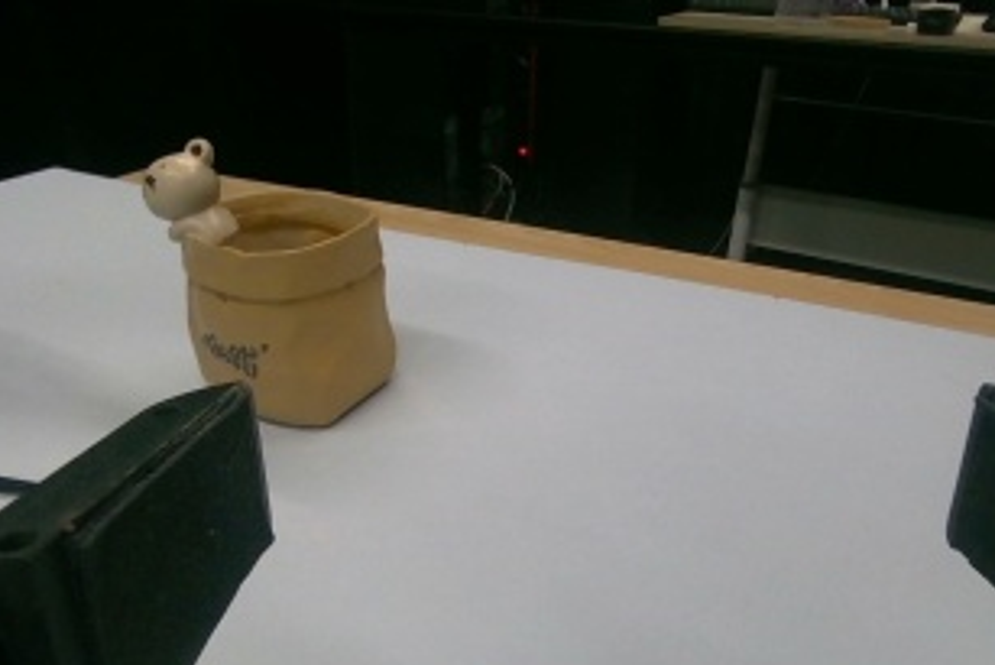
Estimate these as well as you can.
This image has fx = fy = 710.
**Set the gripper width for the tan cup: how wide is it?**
7.8 centimeters

